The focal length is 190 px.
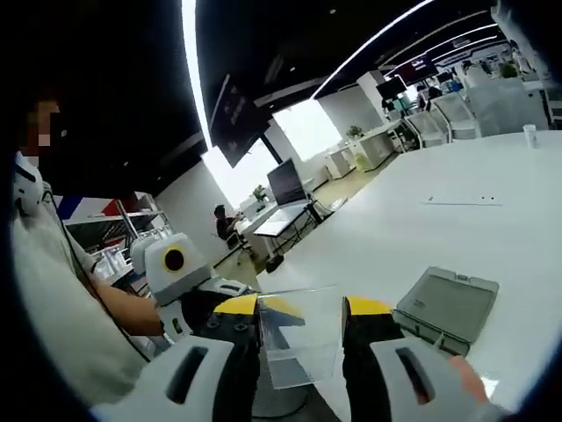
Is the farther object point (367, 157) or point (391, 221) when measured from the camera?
point (367, 157)

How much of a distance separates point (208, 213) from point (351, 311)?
459.3 centimetres

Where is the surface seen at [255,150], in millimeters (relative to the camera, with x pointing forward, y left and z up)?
(4317, 987, 1547)

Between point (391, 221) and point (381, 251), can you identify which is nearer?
point (381, 251)

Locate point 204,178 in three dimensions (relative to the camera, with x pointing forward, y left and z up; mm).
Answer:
(4081, 2248, 845)

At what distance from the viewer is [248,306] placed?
0.09 metres

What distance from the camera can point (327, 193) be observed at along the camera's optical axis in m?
4.14

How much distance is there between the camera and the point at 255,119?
2.421ft

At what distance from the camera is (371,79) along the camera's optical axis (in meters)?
4.28

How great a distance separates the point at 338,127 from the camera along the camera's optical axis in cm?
507.9

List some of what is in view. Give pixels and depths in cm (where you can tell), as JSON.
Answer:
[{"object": "grey guide fixture", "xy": [446, 306]}, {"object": "small clear cup", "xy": [529, 136]}, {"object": "broad white table", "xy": [421, 236], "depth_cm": 40.2}]

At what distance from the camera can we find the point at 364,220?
26.68 inches

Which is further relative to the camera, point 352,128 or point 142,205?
point 352,128

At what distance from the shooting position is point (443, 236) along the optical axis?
0.34 m

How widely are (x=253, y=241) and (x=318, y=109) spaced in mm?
4429

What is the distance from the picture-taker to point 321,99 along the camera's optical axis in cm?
492.0

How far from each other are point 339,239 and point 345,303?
594 mm

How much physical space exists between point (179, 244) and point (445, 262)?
1.509 ft
